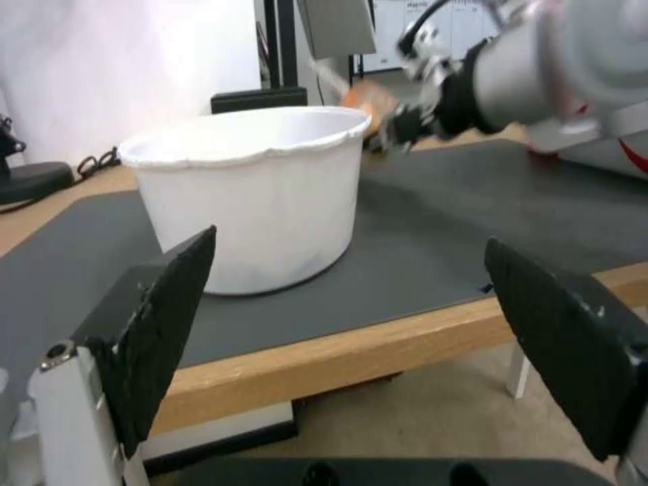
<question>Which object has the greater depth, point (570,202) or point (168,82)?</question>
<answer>I'd go with point (168,82).</answer>
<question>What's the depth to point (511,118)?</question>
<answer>Maybe 28.8 cm.</answer>
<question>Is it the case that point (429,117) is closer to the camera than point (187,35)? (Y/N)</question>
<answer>Y</answer>
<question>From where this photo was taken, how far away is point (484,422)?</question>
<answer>It's about 106.5 cm away.</answer>
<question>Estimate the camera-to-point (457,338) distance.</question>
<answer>It's roughly 24.6 cm from the lens.</answer>
